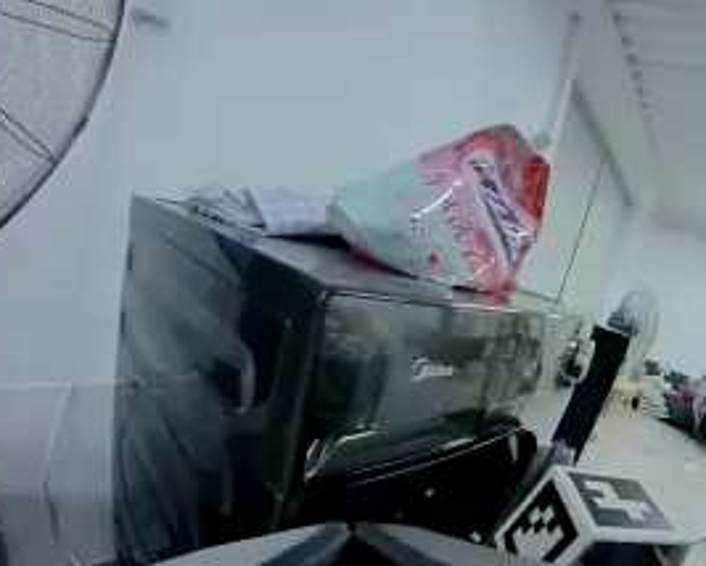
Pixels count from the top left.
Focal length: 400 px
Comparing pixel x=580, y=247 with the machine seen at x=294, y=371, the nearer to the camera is the machine seen at x=294, y=371.
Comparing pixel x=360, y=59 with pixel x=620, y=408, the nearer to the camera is pixel x=360, y=59.
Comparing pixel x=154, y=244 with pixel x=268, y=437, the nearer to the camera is pixel x=268, y=437.
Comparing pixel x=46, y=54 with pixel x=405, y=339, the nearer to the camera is pixel x=405, y=339.
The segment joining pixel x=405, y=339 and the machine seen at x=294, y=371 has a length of 3.0 inches.
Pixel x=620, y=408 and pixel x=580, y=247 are 79.2 inches apart.
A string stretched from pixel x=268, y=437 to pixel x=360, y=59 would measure 44.7 inches.
